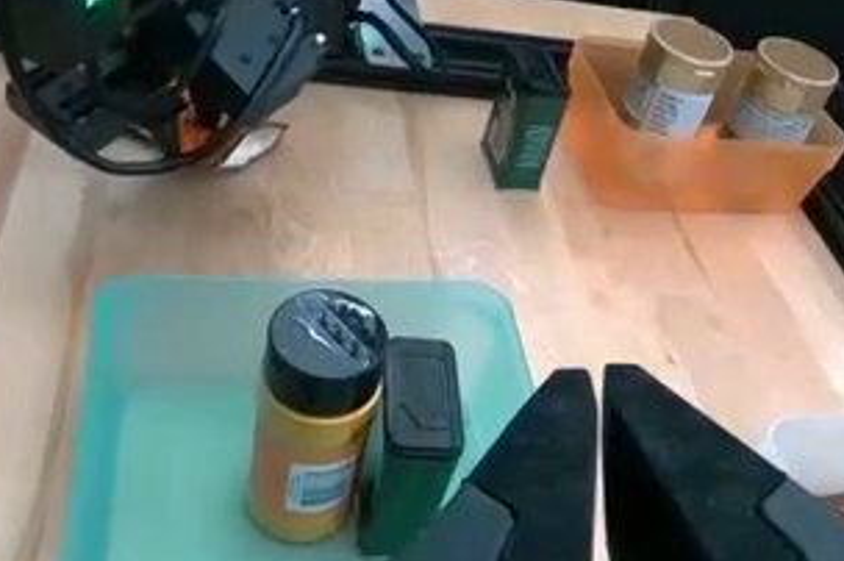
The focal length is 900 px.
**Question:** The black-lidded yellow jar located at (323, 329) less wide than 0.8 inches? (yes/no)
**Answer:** No.

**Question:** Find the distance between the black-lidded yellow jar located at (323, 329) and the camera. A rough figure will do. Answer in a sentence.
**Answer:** The black-lidded yellow jar located at (323, 329) lies at roughly 33 centimeters from the camera.

